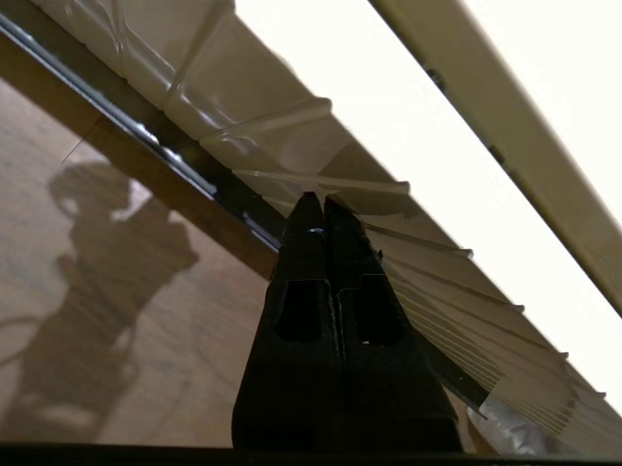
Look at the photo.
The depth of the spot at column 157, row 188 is 18.0 inches.
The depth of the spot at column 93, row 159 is 16.9 inches.
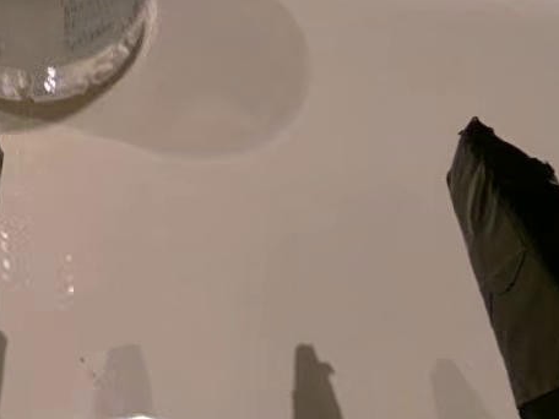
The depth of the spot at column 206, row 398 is 7.3 inches.
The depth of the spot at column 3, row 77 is 7.9 inches.
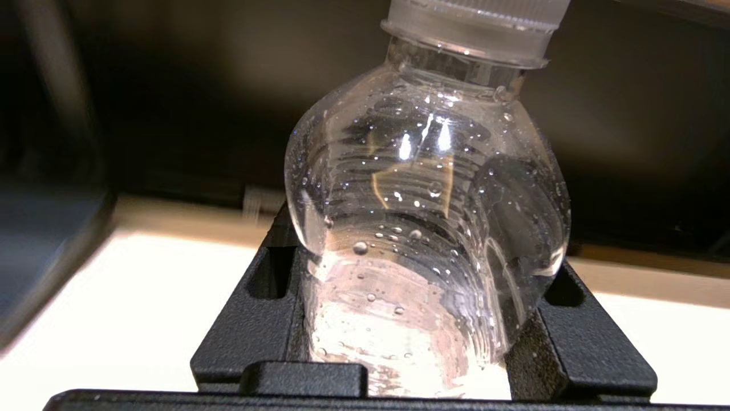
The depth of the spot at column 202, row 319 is 7.8 inches.
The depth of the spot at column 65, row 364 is 6.5 inches.
